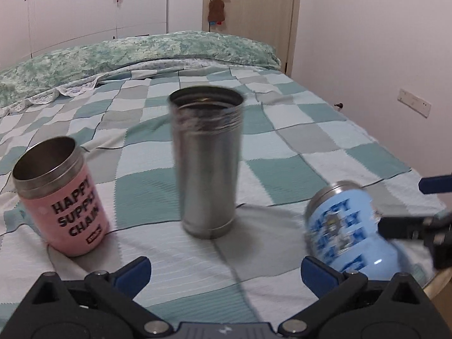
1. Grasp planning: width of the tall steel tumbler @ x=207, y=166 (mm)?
Looks like 58 mm.
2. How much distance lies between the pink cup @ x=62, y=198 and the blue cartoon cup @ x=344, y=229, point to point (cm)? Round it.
They're about 24 cm apart.
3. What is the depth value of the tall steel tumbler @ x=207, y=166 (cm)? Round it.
Roughly 19 cm.
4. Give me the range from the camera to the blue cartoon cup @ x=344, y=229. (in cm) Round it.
I'd estimate 18 cm.
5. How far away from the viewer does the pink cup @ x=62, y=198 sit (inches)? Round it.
About 7 in.
